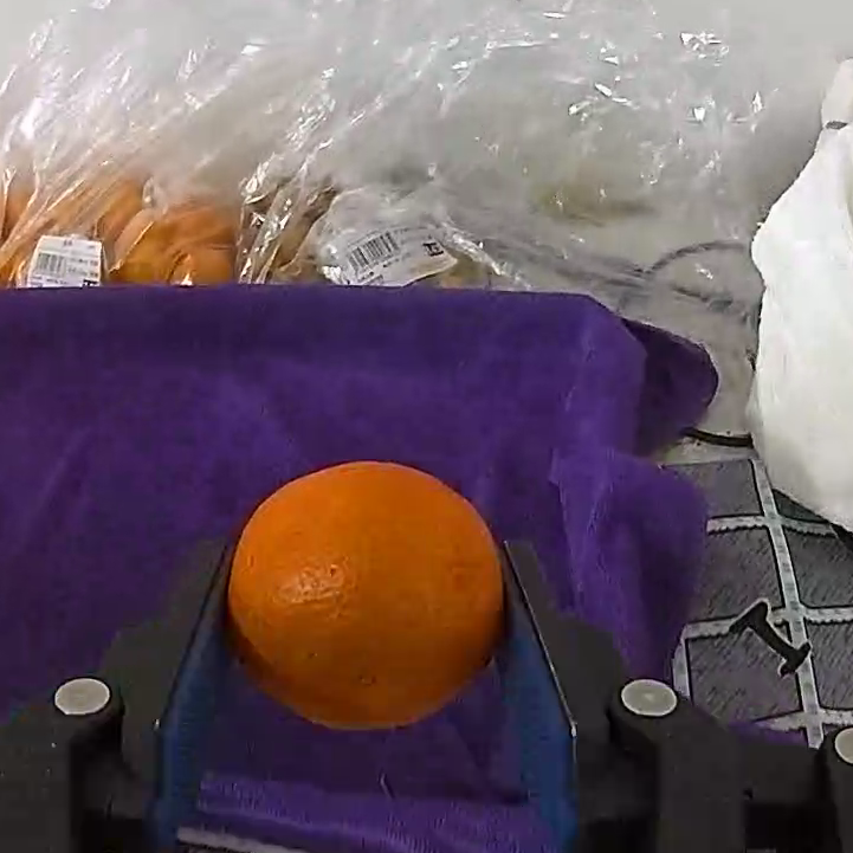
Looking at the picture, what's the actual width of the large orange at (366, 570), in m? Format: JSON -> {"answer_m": 0.039}
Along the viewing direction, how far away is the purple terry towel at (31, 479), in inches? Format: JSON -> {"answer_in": 11.5}
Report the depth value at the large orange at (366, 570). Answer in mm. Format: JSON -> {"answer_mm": 95}
